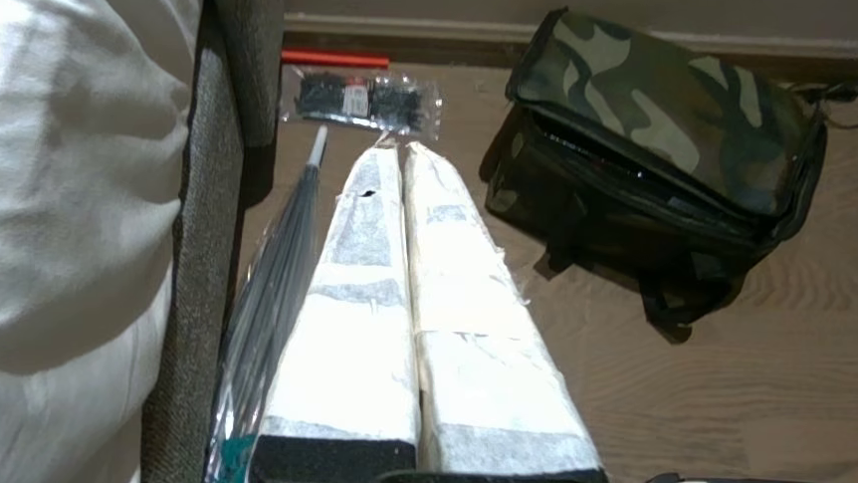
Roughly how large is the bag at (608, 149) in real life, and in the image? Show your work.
True size ≈ 31.9 cm
Edges: (505, 97), (786, 240)
Size in the image = √((786 − 505)² + (240 − 97)²) = 315 px
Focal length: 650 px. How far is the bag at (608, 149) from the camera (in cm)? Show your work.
Distance = focal length × true size ÷ size in the image = 650 × 31.9 ÷ 315 = 65.8 cm
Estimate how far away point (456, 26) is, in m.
0.918
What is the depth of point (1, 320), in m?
0.225
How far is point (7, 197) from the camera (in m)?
0.235
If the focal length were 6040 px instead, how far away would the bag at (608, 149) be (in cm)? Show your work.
Distance = focal length × true size ÷ size in the image = 6040 × 31.9 ÷ 315 = 611.7 cm
